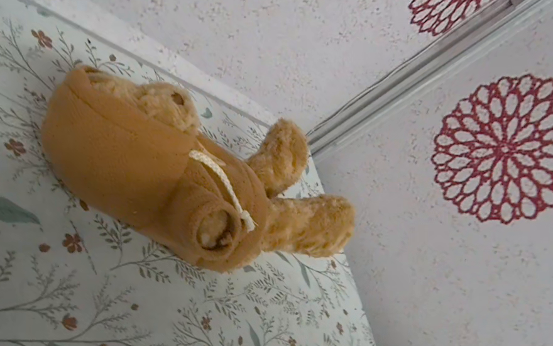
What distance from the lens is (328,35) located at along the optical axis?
0.646 m

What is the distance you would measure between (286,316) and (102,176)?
272 mm

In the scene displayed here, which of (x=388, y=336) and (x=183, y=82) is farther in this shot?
(x=388, y=336)

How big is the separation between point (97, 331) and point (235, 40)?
0.413 m

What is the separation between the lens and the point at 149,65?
52.0 centimetres

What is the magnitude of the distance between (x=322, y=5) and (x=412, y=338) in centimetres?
49.5

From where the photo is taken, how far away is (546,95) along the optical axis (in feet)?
2.129

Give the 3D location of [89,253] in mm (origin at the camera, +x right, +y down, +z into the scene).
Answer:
(-147, 60, 319)

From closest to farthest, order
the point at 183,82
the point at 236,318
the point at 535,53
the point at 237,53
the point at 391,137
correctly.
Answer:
the point at 236,318
the point at 183,82
the point at 237,53
the point at 535,53
the point at 391,137

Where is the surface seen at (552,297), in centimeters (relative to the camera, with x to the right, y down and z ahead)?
(38.2, 16.5, 58.3)

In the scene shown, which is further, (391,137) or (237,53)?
(391,137)

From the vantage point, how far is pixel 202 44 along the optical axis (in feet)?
1.903

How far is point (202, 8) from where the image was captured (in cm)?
53.5

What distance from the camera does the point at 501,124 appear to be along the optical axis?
2.216ft

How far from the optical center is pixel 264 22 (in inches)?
23.15

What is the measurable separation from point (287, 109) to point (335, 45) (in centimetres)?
13.7

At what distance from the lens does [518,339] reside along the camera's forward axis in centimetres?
59.3

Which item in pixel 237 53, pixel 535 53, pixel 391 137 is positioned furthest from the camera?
pixel 391 137

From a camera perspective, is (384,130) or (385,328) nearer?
(385,328)

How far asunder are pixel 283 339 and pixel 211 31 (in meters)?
0.370

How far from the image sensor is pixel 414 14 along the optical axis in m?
0.669

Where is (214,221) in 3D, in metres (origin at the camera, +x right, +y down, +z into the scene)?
(-0.049, 0.036, 0.320)

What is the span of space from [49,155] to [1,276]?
0.275 ft
